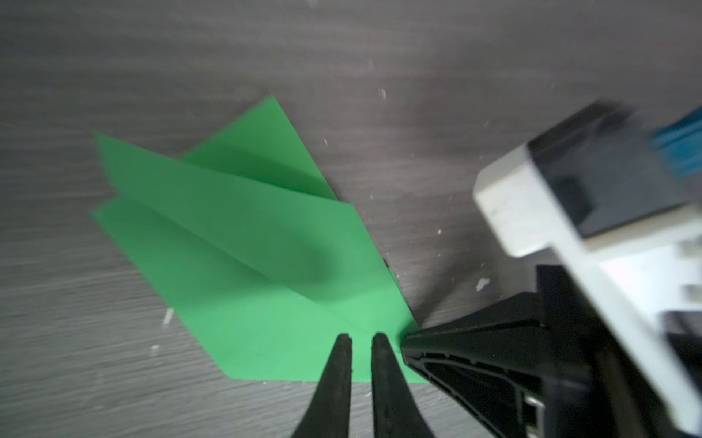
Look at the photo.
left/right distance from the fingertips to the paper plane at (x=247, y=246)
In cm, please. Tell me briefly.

Should be 5.7 centimetres left.

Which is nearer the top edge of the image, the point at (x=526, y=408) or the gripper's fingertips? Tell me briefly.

The gripper's fingertips are nearer the top of the image than the point at (x=526, y=408).

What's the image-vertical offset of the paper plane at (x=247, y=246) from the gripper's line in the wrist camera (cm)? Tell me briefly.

Shift 1.5 centimetres up to line up.

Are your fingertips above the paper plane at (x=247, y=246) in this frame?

No.

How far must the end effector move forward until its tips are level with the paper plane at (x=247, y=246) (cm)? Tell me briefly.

Around 4.5 centimetres to go.

